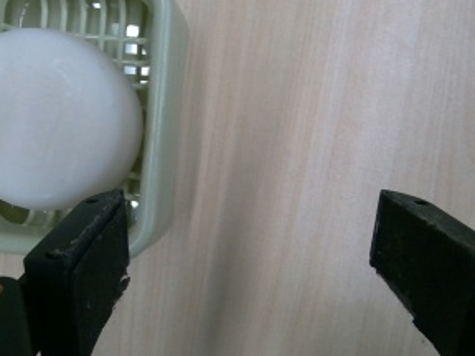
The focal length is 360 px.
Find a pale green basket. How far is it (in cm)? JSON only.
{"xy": [131, 22], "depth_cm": 15.7}
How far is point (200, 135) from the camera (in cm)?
17.3
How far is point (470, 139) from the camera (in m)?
0.169
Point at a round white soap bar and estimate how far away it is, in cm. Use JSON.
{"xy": [45, 111], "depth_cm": 12.1}
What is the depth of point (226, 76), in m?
0.170
